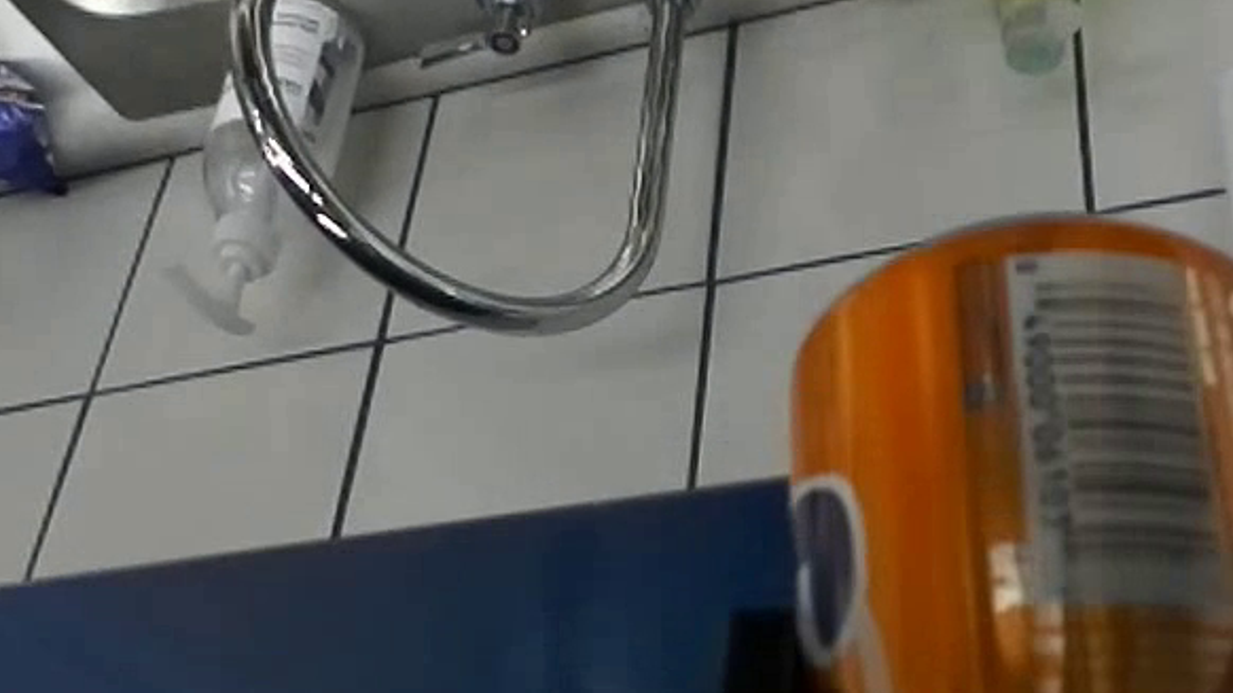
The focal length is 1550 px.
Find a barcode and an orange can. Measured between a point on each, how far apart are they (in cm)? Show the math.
Barcode: at (1121, 431), depth ≈ 14.4 cm
Orange can: at (1089, 622), depth ≈ 13.6 cm
Offset in the image plane ≈ 1.8 cm
Depth offset = 14.4 - 13.6 = 0.8 cm
Straight-line distance = √(offset in the image plane² + depth offset²) = √(1.8² + 0.8²) = 2.0 cm
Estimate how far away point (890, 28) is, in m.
0.898
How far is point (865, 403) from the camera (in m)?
0.156
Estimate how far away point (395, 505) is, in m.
0.823
